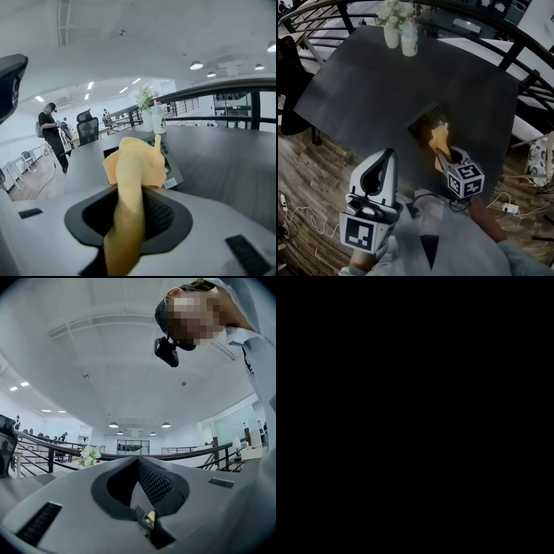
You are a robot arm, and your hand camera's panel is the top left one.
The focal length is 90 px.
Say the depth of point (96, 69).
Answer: It's about 220.2 cm away.
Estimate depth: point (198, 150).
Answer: The depth is 32.6 cm.
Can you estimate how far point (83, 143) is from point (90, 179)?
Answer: It comes to 128.0 cm.
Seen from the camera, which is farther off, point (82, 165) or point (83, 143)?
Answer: Point (83, 143) is more distant.
